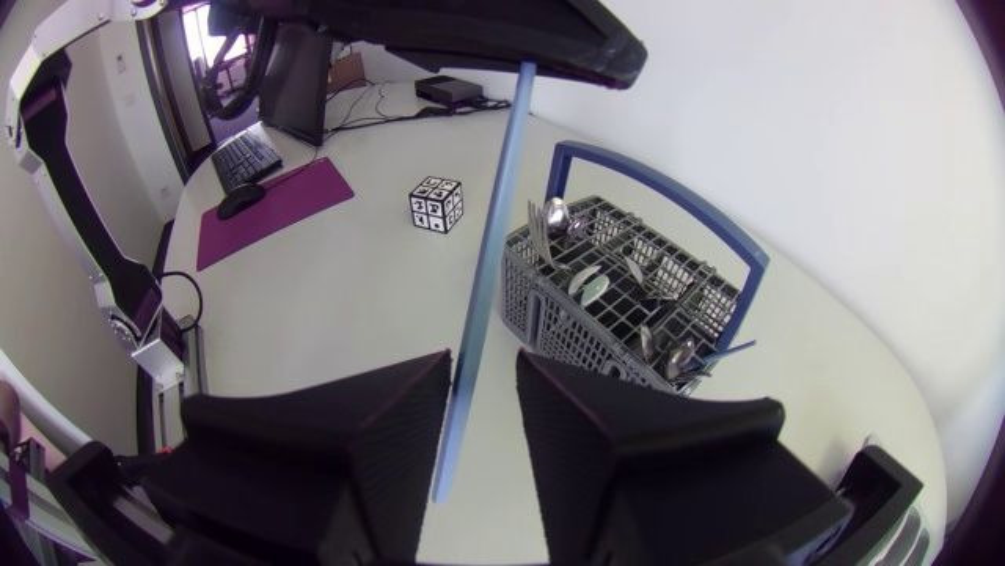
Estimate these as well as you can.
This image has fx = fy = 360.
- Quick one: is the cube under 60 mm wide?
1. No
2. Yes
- 1.
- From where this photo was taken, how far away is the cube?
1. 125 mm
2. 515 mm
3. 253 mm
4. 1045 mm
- 2.
